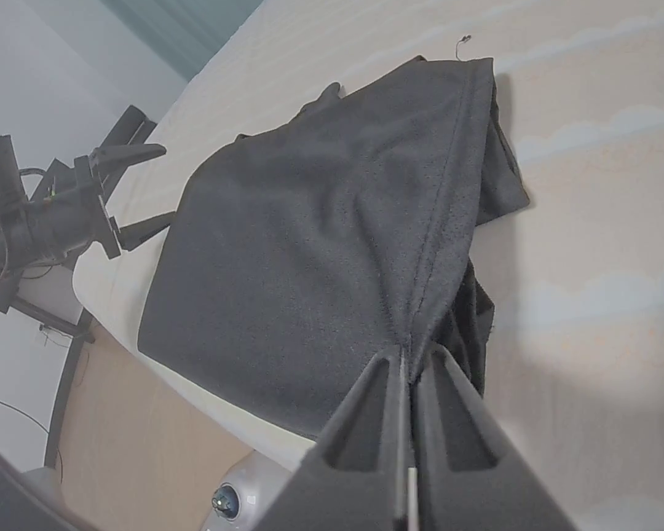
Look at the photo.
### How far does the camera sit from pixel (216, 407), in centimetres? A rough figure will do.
21 centimetres.

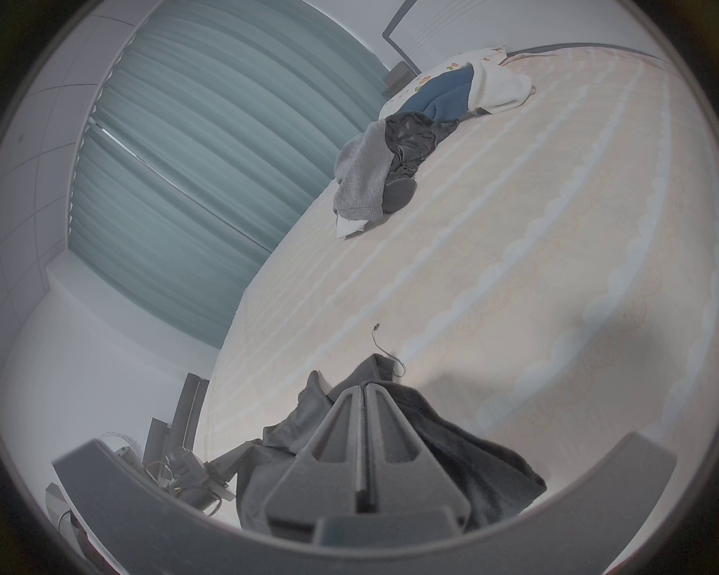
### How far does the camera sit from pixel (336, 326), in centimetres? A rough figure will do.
25 centimetres.

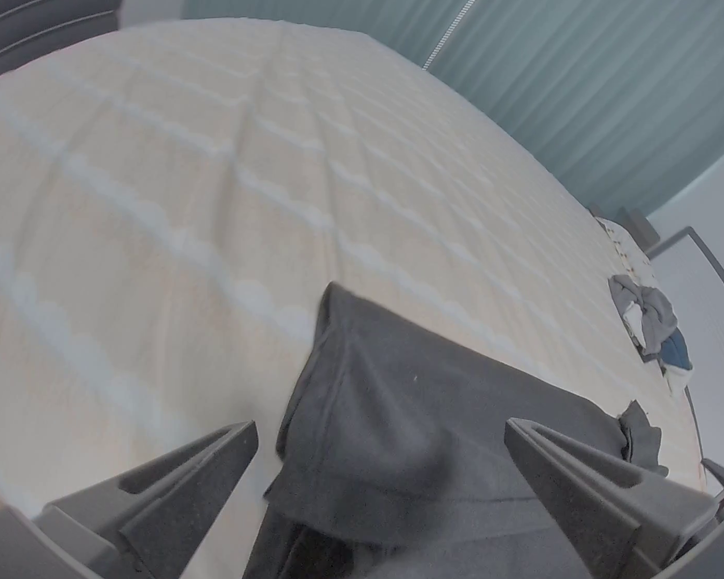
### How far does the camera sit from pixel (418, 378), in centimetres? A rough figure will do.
13 centimetres.

